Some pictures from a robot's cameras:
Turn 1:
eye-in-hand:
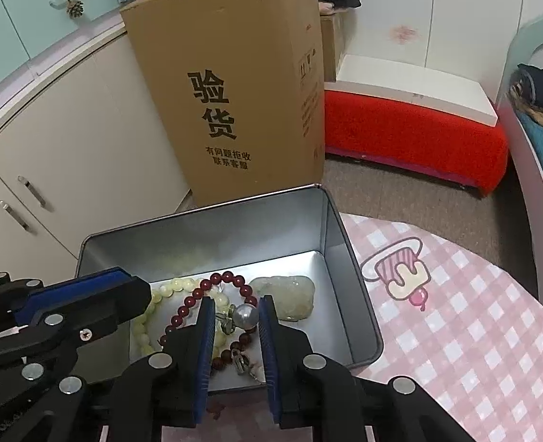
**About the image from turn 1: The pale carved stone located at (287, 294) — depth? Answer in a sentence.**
The distance from the camera to the pale carved stone located at (287, 294) is 184 millimeters.

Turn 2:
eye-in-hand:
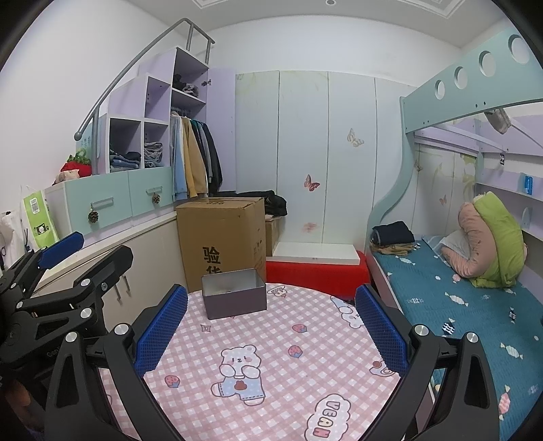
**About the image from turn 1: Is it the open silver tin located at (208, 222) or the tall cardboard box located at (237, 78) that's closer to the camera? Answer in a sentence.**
Between the open silver tin located at (208, 222) and the tall cardboard box located at (237, 78), the one more in the foreground is the open silver tin.

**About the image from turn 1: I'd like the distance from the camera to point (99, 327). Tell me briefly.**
Point (99, 327) lies at roughly 92 millimeters from the camera.

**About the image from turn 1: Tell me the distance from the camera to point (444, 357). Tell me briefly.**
Point (444, 357) sits 150 millimeters from the camera.

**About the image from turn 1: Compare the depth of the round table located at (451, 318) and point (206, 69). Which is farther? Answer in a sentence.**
Of the round table located at (451, 318) and point (206, 69), the camera is farther from point (206, 69).

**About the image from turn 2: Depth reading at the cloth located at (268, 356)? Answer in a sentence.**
The photo places the cloth located at (268, 356) at a depth of 335 millimeters.

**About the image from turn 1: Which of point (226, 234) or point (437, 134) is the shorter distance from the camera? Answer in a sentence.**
Looking at point (226, 234) and point (437, 134), what sits nearer the lens is point (226, 234).

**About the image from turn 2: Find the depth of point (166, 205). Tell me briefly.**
The scene depth at point (166, 205) is 1183 millimeters.

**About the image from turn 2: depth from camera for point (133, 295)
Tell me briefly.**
The depth of point (133, 295) is 806 millimeters.

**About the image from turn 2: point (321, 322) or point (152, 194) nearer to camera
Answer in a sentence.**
Between point (152, 194) and point (321, 322), the nearer to the camera turns out to be point (321, 322).

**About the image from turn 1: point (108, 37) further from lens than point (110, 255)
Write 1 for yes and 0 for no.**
1

